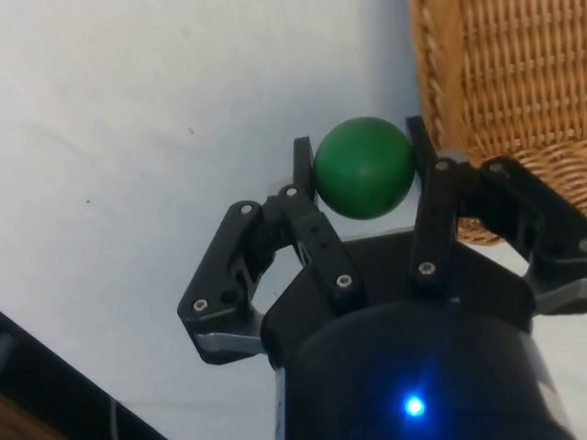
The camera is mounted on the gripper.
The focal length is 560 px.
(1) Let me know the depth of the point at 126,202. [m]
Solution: The camera is 0.437 m from the point at 126,202.
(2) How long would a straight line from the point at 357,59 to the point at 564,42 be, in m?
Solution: 0.116 m or so.
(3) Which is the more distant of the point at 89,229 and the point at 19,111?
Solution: That would be the point at 89,229.
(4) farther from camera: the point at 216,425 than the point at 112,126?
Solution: yes
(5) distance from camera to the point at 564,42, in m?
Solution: The camera is 0.315 m from the point at 564,42.
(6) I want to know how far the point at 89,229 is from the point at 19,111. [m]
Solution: Around 0.112 m.
